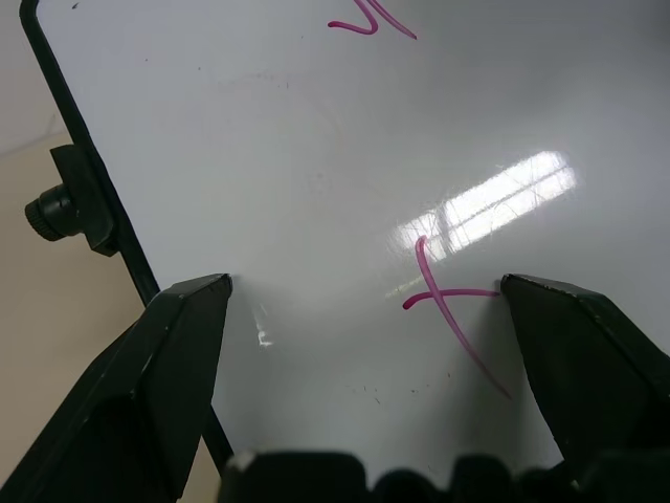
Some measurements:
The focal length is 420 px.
Query: From where this photo was taken, how far away is the red cross at pixel <445, 309> (centimetres)? A rough figure will do.
Result: 10 centimeters.
Query: Tell me the distance from the camera to point <490, 447>. (in centimetres) A rough figure will do.
Result: 9 centimeters.
Query: Camera distance of point <293, 334> (centimetres)? A rough figure will do.
Result: 10 centimeters.
Query: Calculate the distance from point <415, 227> to point <293, 334>. (in centimetres) A rough figure will do.
Result: 4 centimeters.
